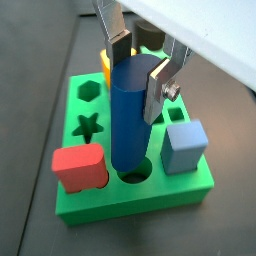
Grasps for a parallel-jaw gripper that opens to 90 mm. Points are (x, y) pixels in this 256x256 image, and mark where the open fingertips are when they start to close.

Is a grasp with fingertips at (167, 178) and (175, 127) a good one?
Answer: Yes

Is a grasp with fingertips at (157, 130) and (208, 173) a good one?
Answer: Yes

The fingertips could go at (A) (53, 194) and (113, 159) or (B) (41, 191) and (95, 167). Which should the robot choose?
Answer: A

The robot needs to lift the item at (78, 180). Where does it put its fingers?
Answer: [[56, 182], [109, 160]]

